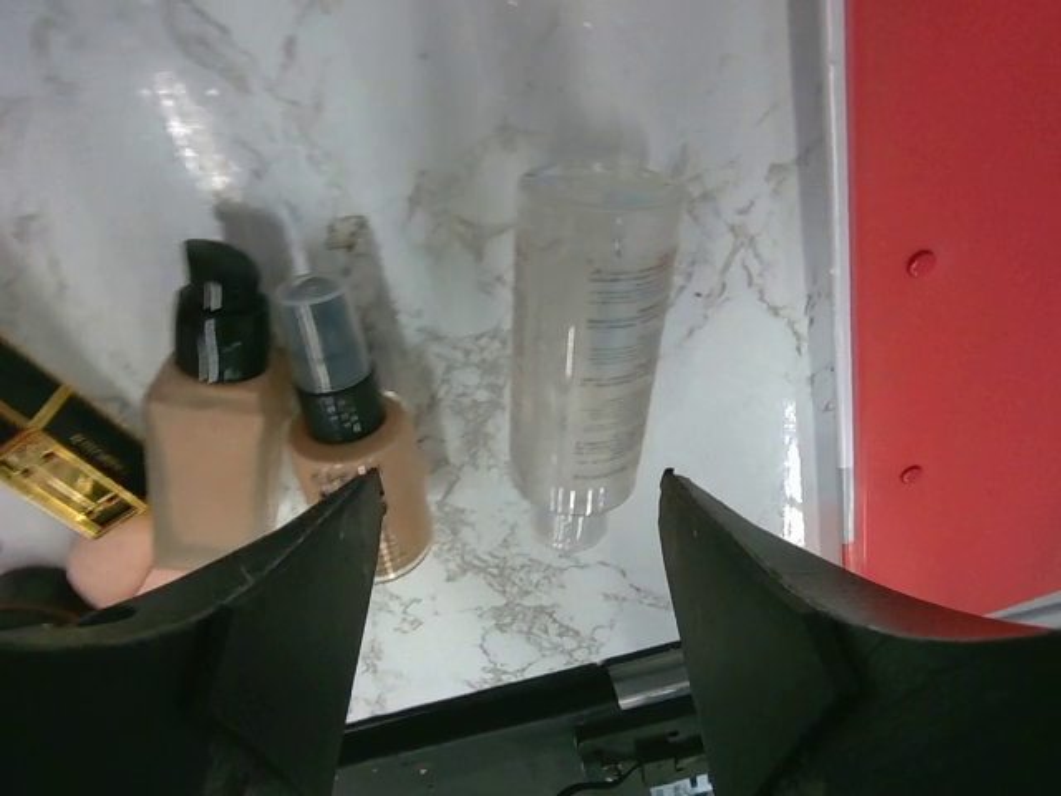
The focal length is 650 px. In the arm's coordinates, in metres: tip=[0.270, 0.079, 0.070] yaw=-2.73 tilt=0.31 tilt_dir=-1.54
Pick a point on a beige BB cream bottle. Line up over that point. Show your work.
Beige BB cream bottle: at (352, 430)
Spot straight below the gripper: (495, 352)
Error right in the image ~ -0.042 m
Error up in the image ~ -0.006 m
Image right, in the arm's axes = (cos(yaw), sin(yaw)) = (cos(-2.73), sin(-2.73)) = (-0.916, -0.400)
Image up, in the arm's axes = (-sin(yaw), cos(yaw)) = (0.400, -0.916)
Move = error right * image right + error up * image up = -0.042 * (-0.916, -0.400) + (-0.006) * (0.400, -0.916) = (0.036, 0.022) m
New position = tip + move = (0.270, 0.079) + (0.036, 0.022) = (0.306, 0.101) m
Distance to move = sqrt(0.036**2 + 0.022**2) = 0.042 m
Lined up before moving (within 0.02 m)? 0.042 >= 0.02, so no
